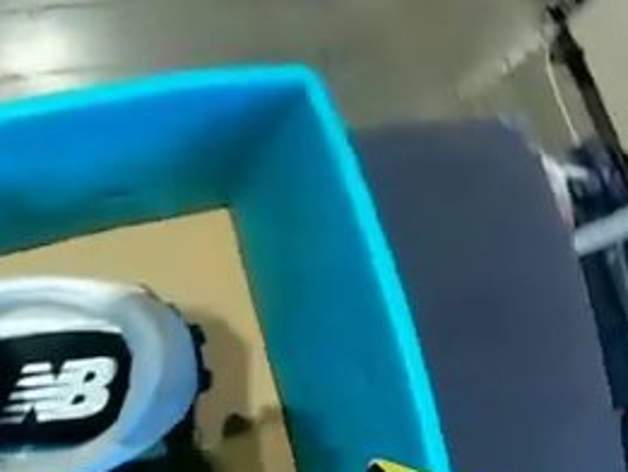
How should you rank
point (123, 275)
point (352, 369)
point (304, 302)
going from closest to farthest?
1. point (352, 369)
2. point (304, 302)
3. point (123, 275)

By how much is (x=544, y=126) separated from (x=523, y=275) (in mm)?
1660

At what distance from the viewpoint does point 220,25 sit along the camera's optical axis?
4.469 feet

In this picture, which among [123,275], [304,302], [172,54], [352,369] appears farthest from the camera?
[172,54]

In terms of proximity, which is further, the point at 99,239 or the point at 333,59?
the point at 333,59

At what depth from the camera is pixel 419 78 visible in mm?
1598

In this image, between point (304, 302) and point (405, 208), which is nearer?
point (304, 302)

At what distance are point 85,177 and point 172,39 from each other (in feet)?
4.029

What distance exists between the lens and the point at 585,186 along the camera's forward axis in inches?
52.45

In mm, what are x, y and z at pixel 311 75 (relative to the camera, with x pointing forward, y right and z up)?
(196, 1, 63)

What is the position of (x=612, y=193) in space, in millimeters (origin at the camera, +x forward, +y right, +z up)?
(1284, 876, 137)

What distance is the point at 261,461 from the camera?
269 mm

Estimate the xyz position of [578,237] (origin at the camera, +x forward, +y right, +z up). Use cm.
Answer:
(124.1, 72.4, 1.3)

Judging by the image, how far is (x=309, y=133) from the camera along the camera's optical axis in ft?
0.659

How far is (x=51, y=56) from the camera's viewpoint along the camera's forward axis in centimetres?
113.7

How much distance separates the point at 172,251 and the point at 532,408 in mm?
302

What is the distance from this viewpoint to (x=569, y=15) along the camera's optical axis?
6.770 feet

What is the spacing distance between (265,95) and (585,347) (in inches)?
14.83

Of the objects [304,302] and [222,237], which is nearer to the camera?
[304,302]

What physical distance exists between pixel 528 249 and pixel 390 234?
0.465 ft

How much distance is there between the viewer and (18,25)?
112.9 centimetres

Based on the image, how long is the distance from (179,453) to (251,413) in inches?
1.87

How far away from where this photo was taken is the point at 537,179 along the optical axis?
45.0cm
